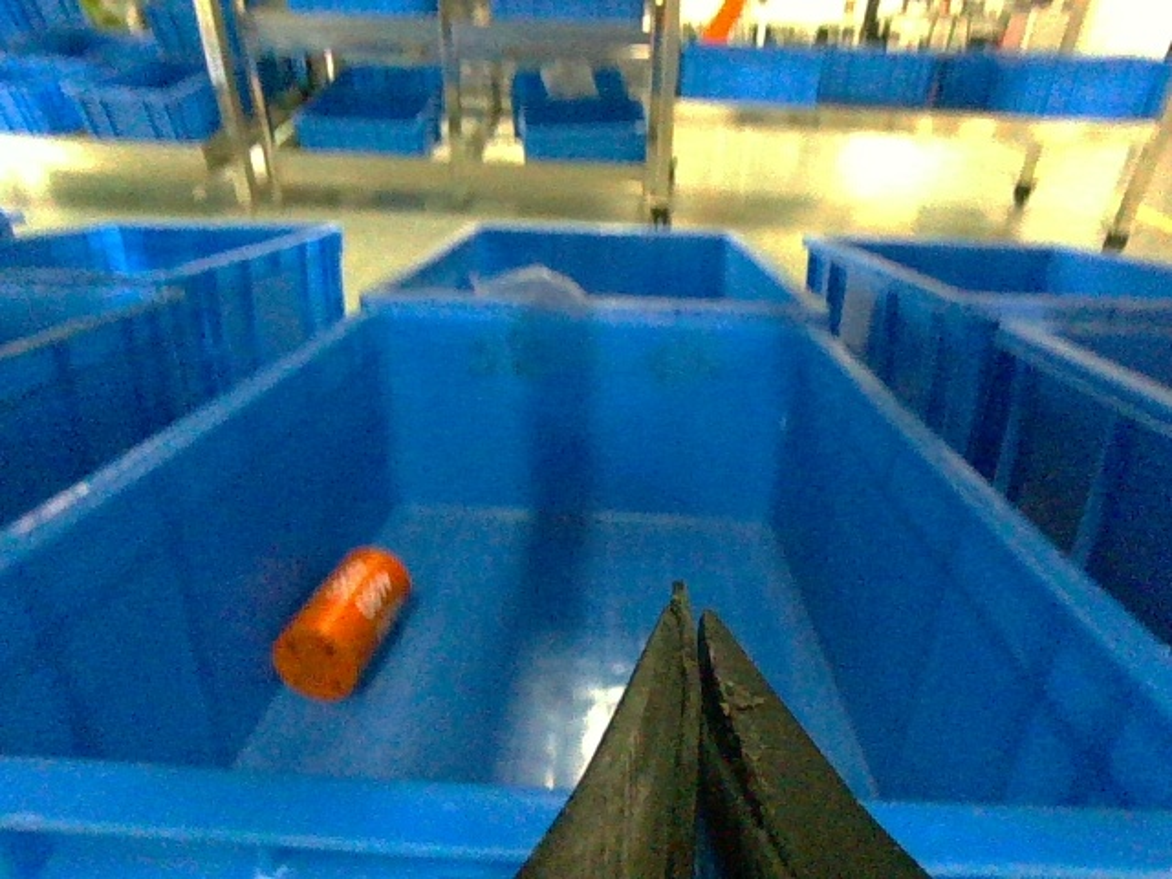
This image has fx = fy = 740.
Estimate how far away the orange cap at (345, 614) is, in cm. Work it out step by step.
Real size ≈ 9.0 cm
Endpoints: (299, 691), (386, 549)
Size in pixels = √((386 - 299)² + (691 - 549)²) = 167 px
Distance from the camera = focal length · real size / size in pixels = 740 · 9.0 / 167 = 39.9 cm
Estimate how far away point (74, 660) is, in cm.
23.3
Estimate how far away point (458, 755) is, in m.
0.359
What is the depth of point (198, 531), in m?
0.302
